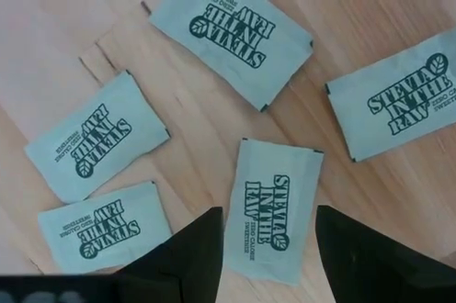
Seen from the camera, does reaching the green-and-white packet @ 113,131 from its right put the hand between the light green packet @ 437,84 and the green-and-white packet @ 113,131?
yes

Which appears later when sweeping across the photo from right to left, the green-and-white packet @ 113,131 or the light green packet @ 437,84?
the green-and-white packet

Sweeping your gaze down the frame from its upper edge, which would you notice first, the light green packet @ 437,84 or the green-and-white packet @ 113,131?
the light green packet

